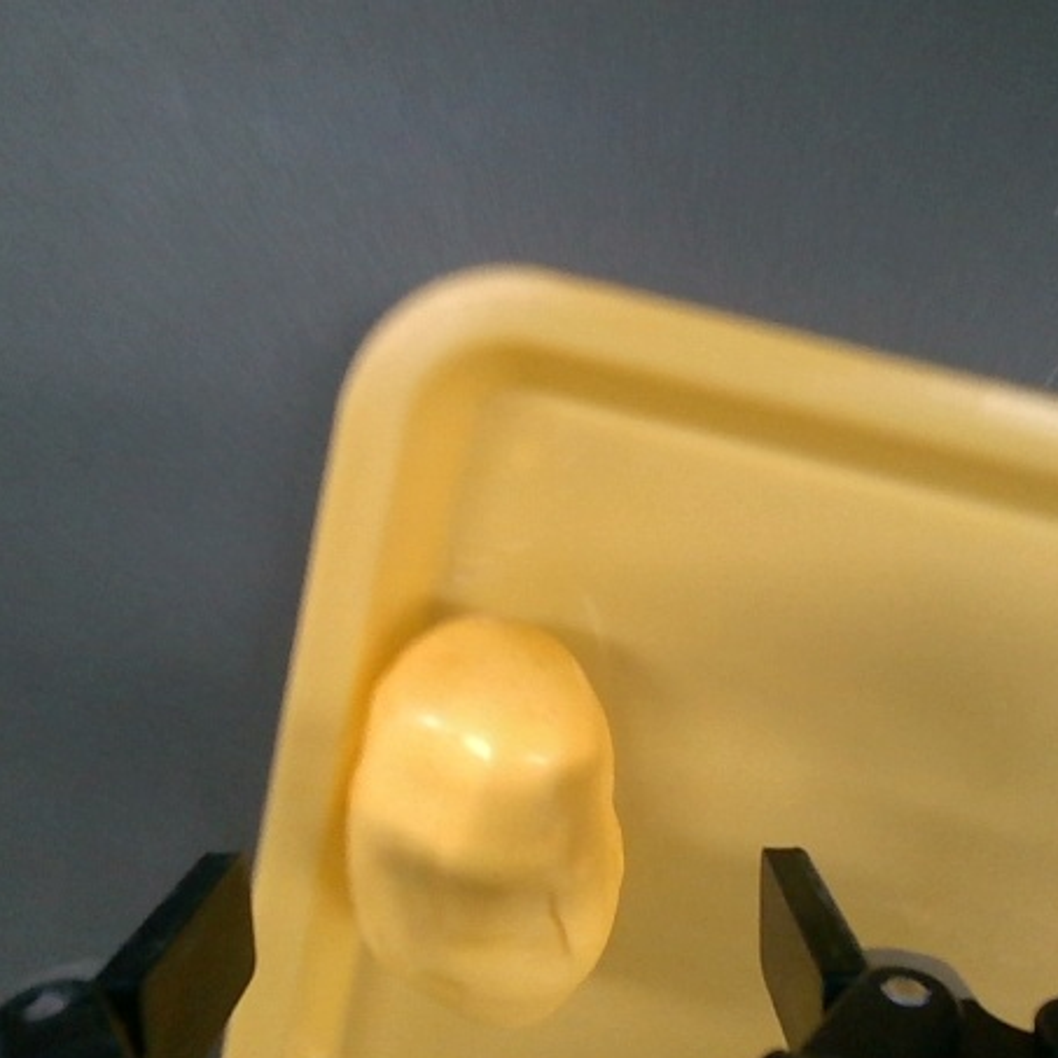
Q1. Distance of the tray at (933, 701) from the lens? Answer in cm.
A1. roughly 22.0 centimetres

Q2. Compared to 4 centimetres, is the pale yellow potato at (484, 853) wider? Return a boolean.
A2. true

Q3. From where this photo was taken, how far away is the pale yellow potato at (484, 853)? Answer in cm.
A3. roughly 18.4 centimetres

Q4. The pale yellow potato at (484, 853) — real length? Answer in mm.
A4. roughly 89 millimetres

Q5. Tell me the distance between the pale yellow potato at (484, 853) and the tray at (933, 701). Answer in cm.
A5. roughly 11.5 centimetres

